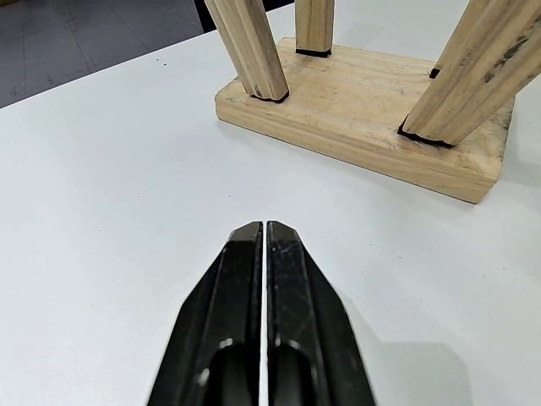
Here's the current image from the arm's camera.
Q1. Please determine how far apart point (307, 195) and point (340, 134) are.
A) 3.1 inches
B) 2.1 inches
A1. B

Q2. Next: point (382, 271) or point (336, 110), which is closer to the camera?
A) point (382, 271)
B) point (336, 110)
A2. A

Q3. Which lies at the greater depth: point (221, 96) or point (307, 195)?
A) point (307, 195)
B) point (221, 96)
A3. B

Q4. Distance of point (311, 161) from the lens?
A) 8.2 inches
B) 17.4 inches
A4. A

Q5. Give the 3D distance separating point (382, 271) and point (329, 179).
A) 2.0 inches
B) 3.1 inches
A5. B

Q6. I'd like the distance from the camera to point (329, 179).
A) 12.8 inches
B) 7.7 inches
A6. B

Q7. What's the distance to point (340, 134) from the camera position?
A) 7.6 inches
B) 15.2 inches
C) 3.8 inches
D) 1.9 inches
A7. A

